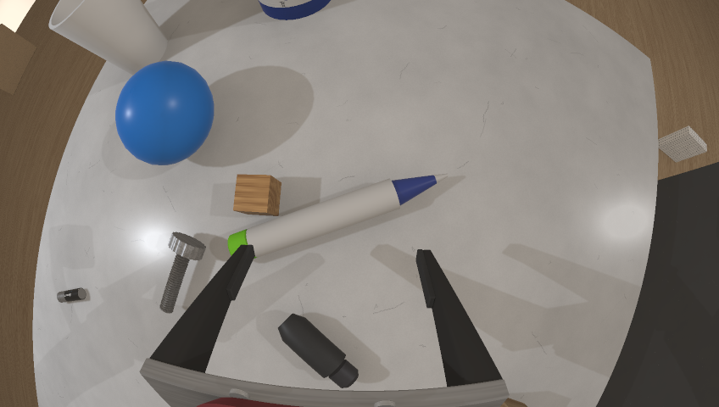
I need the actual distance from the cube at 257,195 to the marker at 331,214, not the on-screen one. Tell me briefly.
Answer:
Roughly 4.3 cm in a straight line.
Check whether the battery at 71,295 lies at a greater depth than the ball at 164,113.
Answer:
yes
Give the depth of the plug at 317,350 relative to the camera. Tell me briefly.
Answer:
Estimated at 14.6 cm.
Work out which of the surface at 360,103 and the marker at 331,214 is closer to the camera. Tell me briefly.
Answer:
The marker at 331,214 is in front.
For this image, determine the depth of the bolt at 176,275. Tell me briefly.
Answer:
About 15.8 cm from the camera.
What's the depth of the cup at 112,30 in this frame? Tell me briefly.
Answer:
That's 13.6 cm.
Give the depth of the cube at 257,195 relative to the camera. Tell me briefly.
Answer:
I'd estimate 15.7 cm.
